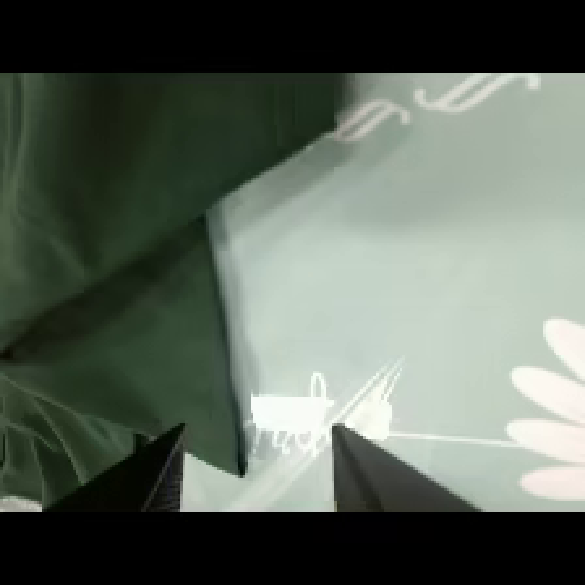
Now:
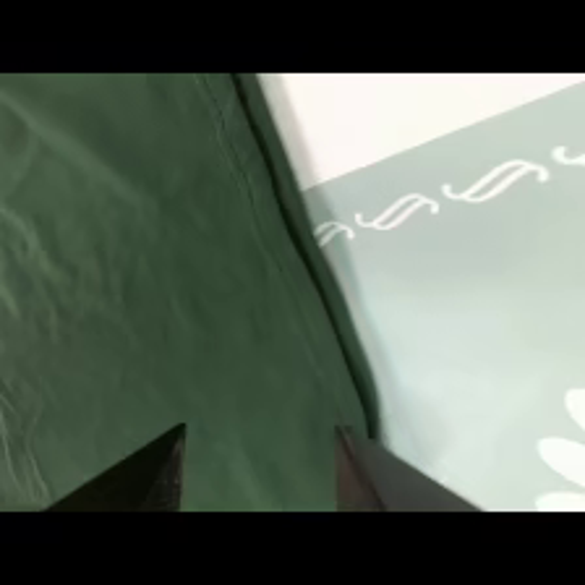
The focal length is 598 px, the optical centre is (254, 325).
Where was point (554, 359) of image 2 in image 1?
[525, 283]
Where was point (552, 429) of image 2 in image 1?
[517, 352]
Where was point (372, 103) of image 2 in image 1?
out of view
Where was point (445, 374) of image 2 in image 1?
[410, 297]
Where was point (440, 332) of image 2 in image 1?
[406, 254]
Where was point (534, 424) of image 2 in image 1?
[499, 347]
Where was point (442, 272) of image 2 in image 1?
[411, 190]
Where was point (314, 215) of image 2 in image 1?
moved
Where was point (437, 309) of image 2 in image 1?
[404, 230]
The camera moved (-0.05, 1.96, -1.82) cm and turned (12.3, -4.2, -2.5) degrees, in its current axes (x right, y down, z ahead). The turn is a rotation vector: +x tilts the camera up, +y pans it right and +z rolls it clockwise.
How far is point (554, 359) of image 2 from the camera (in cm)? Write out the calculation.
Match in image 1: (525, 283)
Lens distortion: small
Corrected for the turn = (525, 283) rotated by (-12.3, 4.2, 2.5) degrees = (582, 426)
Disparity in y = 426 - 359 = 67 px
Pixels from centre = 426 - 325 = 101 px
Depth = (focal length * move down - pixels from centre * move ahead) / disparity = (598 * 1.96 - 101 * (-1.82)) / 67 = (1172.08 - (-183.82)) / 67 = 1355.9 / 67 = 20.2 cm
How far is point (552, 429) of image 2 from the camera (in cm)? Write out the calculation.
Match in image 1: (517, 352)
Lens distortion: small
Corrected for the turn = (517, 352) rotated by (-12.3, 4.2, 2.5) degrees = (578, 501)
Disparity in y = 501 - 429 = 72 px
Pixels from centre = 501 - 325 = 176 px
Depth = (focal length * move down - pixels from centre * move ahead) / disparity = (598 * 1.96 - 176 * (-1.82)) / 72 = (1172.08 - (-320.32)) / 72 = 1492.4 / 72 = 20.7 cm
